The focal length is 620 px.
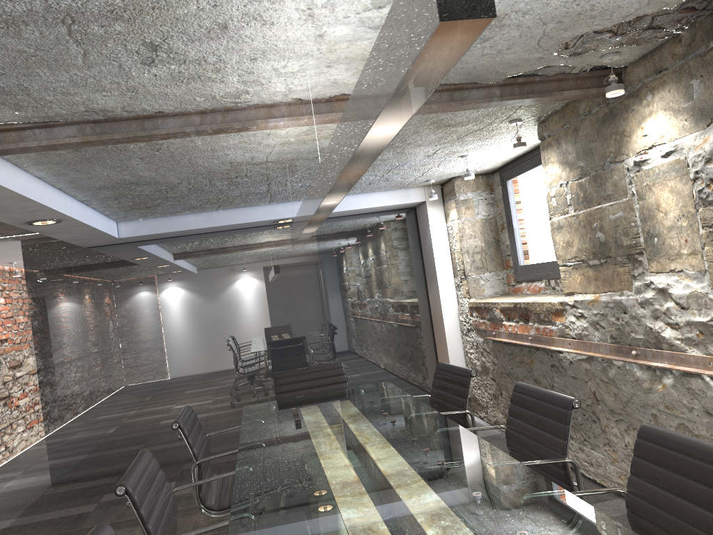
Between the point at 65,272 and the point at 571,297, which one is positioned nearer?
the point at 571,297

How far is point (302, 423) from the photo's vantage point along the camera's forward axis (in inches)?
118

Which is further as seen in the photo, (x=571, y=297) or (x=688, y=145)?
(x=571, y=297)

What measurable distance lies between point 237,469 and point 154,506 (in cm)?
36

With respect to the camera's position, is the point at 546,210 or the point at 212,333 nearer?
the point at 546,210

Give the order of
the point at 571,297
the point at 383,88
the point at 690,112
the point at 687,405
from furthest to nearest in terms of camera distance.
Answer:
the point at 571,297 > the point at 687,405 > the point at 690,112 > the point at 383,88

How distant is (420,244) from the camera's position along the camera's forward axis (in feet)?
19.6

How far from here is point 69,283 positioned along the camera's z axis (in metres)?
5.49

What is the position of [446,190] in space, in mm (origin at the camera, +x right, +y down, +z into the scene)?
(810, -691, 5544)

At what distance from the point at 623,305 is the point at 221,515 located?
2162 mm

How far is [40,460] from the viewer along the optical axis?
17.0 feet

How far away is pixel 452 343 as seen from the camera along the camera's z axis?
559 cm

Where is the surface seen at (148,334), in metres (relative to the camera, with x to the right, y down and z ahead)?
(-1.87, 0.60, 5.57)

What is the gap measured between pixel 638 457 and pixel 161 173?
9.59ft

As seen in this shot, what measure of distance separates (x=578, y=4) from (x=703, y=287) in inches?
49.6

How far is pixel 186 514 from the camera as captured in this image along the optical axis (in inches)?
160

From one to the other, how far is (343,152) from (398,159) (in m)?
2.77

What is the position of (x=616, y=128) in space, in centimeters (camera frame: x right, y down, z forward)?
(124, -66, 295)

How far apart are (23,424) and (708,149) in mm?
5074

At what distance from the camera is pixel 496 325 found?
4.70 m

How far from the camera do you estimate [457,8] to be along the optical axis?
2.42 ft

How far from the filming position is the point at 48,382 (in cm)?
541

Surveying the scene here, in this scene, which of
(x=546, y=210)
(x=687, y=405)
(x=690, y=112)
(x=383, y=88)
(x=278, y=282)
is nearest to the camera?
(x=383, y=88)
